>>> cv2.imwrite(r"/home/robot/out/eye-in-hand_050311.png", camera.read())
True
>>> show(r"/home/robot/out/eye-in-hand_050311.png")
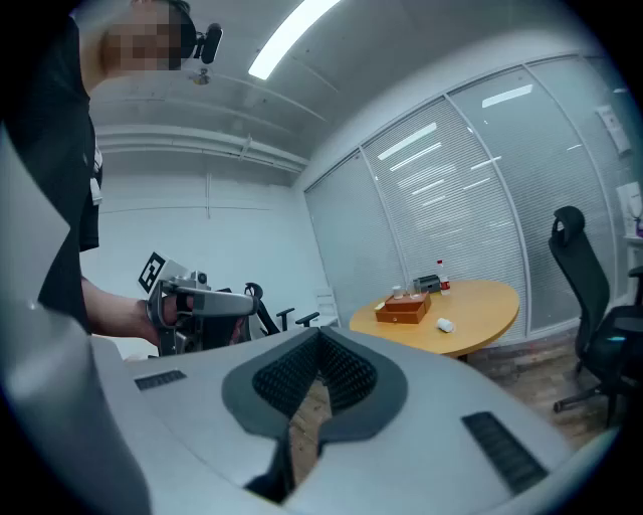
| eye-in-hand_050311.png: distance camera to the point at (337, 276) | 2.04 m. |
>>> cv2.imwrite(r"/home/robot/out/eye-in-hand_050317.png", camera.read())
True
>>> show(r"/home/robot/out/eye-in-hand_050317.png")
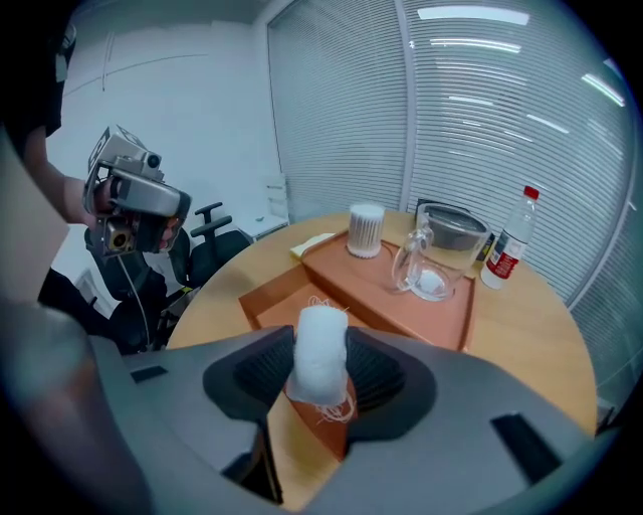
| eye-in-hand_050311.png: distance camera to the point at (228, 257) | 1.58 m. |
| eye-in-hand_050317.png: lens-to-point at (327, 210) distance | 1.12 m. |
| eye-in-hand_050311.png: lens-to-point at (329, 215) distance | 2.03 m. |
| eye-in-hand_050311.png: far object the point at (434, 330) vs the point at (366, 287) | The point at (366, 287). |
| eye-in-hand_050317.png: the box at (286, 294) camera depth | 0.25 m. |
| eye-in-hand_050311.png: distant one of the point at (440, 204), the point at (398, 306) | The point at (440, 204). |
